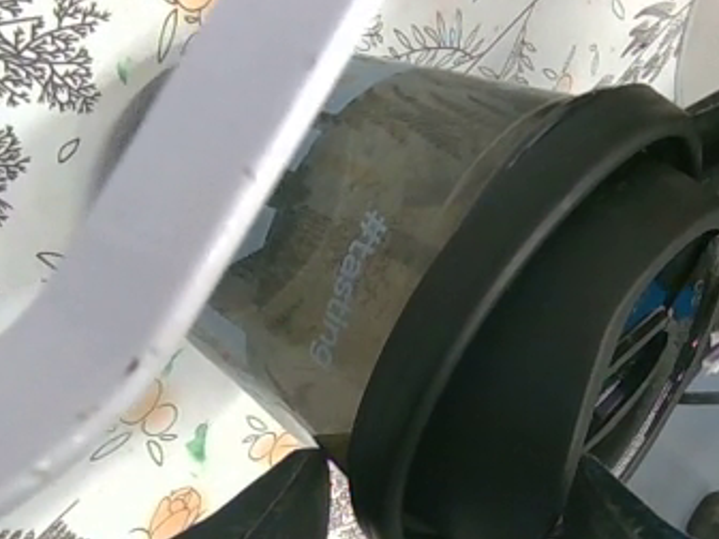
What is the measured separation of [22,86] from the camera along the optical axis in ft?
0.524

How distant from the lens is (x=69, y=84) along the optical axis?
165 millimetres

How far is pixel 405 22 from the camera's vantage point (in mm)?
222

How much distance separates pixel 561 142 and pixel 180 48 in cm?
9.6

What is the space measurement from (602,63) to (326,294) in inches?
8.23

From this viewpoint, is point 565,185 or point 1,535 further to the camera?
point 1,535

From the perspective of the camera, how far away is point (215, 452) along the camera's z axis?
233 mm

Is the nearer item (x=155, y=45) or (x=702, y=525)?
(x=155, y=45)

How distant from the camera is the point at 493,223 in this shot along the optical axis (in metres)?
0.107

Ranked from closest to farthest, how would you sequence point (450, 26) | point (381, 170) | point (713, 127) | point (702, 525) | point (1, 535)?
point (381, 170) < point (713, 127) < point (1, 535) < point (450, 26) < point (702, 525)

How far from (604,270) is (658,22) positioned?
24.5 centimetres

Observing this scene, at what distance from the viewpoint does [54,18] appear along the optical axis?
15.9 cm

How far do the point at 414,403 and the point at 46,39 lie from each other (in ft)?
0.326

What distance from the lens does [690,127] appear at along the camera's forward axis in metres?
0.128

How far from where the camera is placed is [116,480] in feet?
0.691

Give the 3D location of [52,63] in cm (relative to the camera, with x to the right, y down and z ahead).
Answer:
(-5.5, -3.7, 16.2)

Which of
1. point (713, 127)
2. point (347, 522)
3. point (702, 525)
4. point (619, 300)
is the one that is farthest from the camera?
point (702, 525)

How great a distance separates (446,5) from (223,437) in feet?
0.430

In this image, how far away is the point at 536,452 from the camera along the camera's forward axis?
108 mm

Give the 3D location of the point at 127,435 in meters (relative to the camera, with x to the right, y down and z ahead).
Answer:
(-0.056, 0.041, 0.208)

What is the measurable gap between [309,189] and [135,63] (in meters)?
0.060

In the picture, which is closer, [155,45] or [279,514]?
[279,514]

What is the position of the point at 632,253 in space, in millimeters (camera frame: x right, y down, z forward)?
(35, -2, 107)
